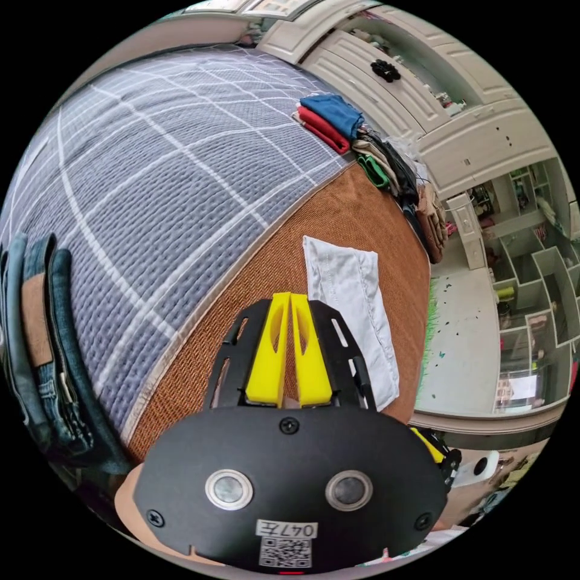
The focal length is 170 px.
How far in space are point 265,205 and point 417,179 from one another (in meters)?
1.332

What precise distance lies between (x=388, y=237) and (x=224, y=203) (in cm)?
62.2

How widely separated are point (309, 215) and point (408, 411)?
791mm

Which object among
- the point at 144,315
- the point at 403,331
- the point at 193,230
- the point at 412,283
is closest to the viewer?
the point at 144,315

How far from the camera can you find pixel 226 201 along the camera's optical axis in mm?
270

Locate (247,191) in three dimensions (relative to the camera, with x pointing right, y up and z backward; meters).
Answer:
(-0.091, 0.211, -0.301)

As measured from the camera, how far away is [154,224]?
0.199 metres

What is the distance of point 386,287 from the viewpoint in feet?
1.666

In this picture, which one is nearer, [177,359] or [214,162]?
[177,359]

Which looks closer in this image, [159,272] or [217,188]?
[159,272]

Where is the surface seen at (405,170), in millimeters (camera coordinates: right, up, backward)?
(606, 669, -641)

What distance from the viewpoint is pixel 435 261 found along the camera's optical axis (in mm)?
850

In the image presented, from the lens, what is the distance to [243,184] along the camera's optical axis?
0.976 feet

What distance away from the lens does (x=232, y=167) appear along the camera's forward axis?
0.952 feet

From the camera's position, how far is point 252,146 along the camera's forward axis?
1.071 ft

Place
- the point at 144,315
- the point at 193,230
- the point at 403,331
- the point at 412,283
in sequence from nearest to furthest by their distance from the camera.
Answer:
the point at 144,315
the point at 193,230
the point at 403,331
the point at 412,283

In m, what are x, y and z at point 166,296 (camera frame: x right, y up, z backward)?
(-0.175, -0.002, -0.198)

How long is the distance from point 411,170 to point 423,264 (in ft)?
1.940

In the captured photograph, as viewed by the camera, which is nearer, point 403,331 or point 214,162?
point 214,162

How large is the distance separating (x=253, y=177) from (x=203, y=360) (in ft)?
1.185

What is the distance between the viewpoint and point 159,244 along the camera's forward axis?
7.92 inches

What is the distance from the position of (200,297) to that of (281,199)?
0.269 m

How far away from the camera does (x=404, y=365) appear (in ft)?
1.651
